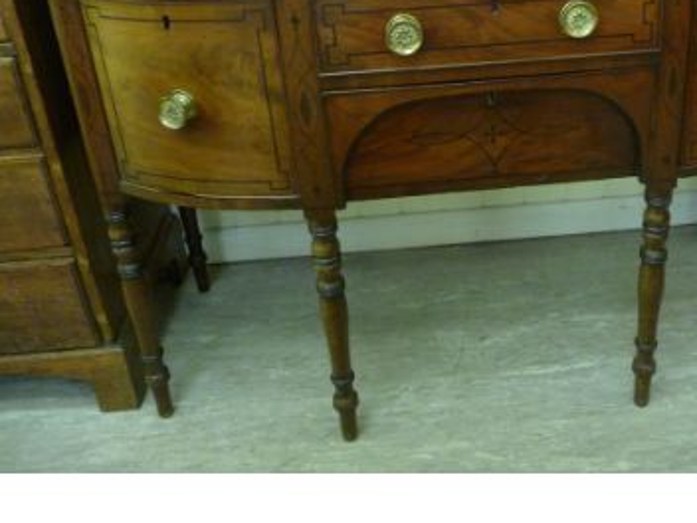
How much distance lies between the surface at (x=602, y=256) and the turned wooden leg @ (x=335, y=315), point to point? Measure in meters. Use a full sentence. -> Measured in 3D, the distance from the surface at (x=602, y=256) to the turned wooden leg @ (x=335, y=315) is 0.92 m.
Could you estimate how far the turned wooden leg @ (x=335, y=315) is from the camera? Measure in meters. Use a full sentence. -> In camera coordinates, the turned wooden leg @ (x=335, y=315) has a depth of 2.29 m.
Looking at this photo, is the surface at (x=602, y=256) or the central drawer @ (x=486, y=22) farther from where the picture was taken? Use a full sentence. -> Of the surface at (x=602, y=256) and the central drawer @ (x=486, y=22), the more remote from the camera is the surface at (x=602, y=256).
Tell which is farther away: the surface at (x=497, y=359) or the surface at (x=602, y=54). Use a full sentence. -> Out of the surface at (x=497, y=359) and the surface at (x=602, y=54), the one further from the camera is the surface at (x=497, y=359).
How far back from the lens is the surface at (x=52, y=90)? Measure in meters. Use a full sentence. -> The image puts the surface at (x=52, y=90) at a depth of 2.26 m.
Distance between the surface at (x=52, y=90) and the central drawer @ (x=486, y=22) please
Measure in meters. Use a full sentence. -> The actual distance between the surface at (x=52, y=90) and the central drawer @ (x=486, y=22) is close to 0.82 m.
